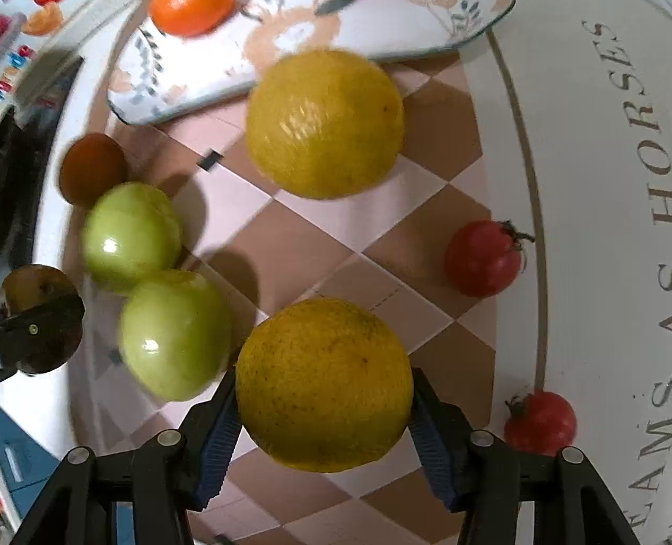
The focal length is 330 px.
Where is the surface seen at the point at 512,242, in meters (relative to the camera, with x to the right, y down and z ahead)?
(0.063, -0.011, 0.105)

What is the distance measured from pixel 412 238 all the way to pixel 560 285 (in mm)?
70

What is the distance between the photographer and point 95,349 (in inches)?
7.50

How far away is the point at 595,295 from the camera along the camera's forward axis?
0.113 m

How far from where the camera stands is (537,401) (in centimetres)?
10.3

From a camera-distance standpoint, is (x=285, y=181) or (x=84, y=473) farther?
(x=285, y=181)

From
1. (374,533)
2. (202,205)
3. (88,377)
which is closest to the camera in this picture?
(374,533)

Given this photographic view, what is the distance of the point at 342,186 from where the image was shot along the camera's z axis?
0.366ft

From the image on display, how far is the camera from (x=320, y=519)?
0.448 ft

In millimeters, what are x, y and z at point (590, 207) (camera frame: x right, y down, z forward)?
(118, -32, 116)

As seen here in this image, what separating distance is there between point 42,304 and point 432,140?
0.678ft

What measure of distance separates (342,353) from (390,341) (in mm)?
17

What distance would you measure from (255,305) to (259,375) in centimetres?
7.1

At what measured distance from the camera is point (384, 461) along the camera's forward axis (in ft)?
0.434

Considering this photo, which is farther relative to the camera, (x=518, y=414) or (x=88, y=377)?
(x=88, y=377)

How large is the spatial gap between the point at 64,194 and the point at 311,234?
168 millimetres

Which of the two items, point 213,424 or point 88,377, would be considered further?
point 88,377

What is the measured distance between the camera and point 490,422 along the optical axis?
122mm

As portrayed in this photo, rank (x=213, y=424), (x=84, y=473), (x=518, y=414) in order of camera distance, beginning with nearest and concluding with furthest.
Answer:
1. (x=84, y=473)
2. (x=213, y=424)
3. (x=518, y=414)

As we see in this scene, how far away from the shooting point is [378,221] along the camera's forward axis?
143mm

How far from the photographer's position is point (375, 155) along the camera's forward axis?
0.105m

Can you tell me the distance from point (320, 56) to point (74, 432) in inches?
13.03

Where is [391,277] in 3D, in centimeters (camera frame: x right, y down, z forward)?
(2.4, 0.2, 13.9)
